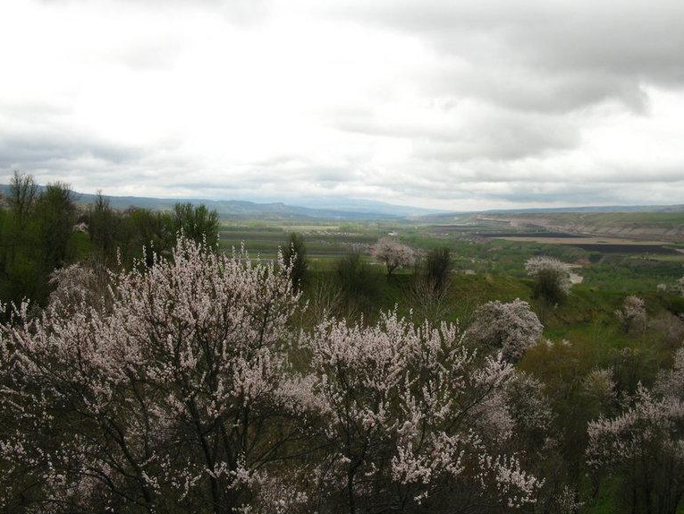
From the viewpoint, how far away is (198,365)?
1081 cm

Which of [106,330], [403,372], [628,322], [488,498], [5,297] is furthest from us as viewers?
[628,322]

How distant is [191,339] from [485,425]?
16299 mm

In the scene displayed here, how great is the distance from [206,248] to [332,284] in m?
35.0

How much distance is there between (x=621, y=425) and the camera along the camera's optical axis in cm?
2176

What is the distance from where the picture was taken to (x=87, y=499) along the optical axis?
1368 centimetres

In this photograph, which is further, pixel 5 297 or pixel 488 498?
pixel 5 297

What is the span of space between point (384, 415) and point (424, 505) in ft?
16.9

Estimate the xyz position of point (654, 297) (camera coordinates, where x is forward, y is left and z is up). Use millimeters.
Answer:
(73998, -54438, -7152)

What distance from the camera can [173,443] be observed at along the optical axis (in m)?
11.6

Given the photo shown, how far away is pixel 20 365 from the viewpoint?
1021cm

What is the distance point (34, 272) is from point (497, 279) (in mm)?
59103

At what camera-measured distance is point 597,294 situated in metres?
71.3

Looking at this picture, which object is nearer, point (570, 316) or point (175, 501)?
point (175, 501)

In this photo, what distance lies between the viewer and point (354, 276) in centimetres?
5059

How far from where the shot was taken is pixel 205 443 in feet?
33.9

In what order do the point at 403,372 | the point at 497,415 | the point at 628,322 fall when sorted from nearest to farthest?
the point at 403,372
the point at 497,415
the point at 628,322

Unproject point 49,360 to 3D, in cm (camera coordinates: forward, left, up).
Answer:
(1142, 743, -264)

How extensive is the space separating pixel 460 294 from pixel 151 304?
5469 cm

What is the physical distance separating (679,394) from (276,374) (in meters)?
33.2

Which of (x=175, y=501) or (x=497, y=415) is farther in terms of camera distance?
(x=497, y=415)

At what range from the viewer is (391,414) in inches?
489

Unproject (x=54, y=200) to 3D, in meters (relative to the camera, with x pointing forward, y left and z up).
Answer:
(45.96, 29.59, 5.85)
